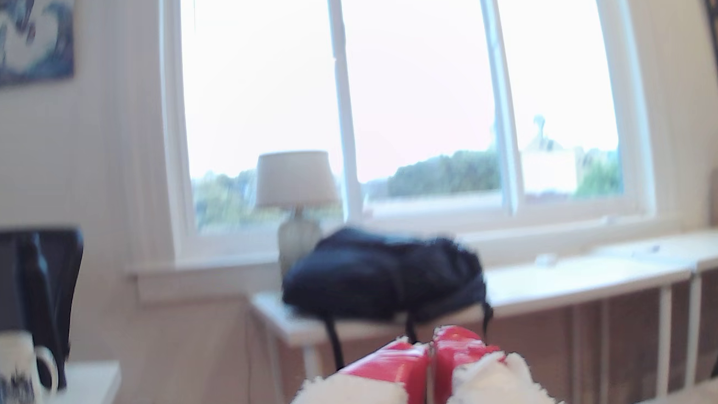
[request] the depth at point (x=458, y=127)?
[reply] 212 centimetres.
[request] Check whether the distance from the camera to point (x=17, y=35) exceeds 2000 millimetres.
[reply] No.
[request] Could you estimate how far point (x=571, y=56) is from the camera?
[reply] 225 centimetres.
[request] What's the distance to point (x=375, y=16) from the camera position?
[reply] 203 centimetres.
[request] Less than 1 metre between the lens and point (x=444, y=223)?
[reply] No.
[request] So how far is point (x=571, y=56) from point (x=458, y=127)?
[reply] 54 centimetres.
